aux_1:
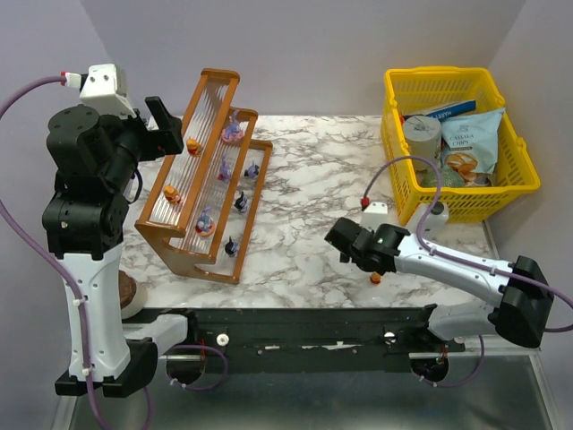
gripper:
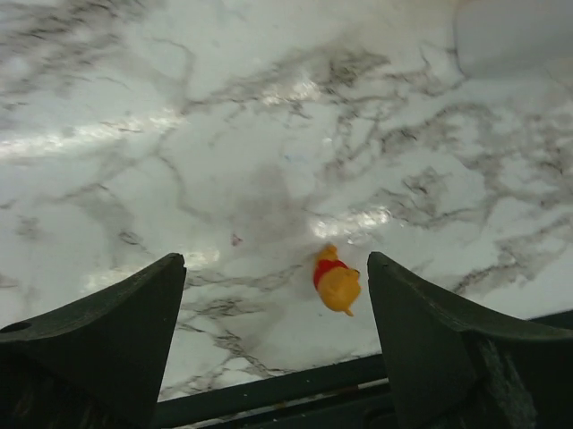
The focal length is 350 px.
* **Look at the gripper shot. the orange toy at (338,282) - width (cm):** 2.6
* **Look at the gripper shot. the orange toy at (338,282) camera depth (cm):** 20.5
